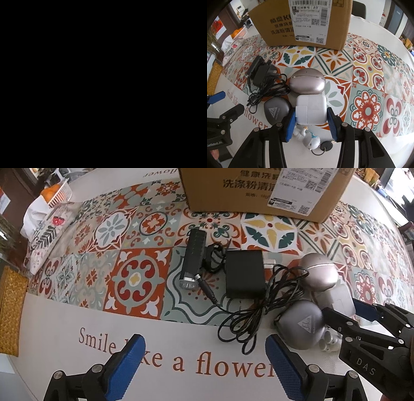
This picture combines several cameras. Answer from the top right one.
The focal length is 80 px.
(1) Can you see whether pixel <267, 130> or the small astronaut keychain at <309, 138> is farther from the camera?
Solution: the small astronaut keychain at <309, 138>
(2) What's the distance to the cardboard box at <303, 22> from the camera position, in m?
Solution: 0.112 m
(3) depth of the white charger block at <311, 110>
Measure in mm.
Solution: 104 mm
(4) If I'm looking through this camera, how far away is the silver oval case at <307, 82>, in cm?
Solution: 12.5 cm
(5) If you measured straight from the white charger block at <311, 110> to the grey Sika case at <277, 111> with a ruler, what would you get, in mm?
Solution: 54 mm
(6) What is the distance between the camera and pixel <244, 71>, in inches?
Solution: 7.9 in
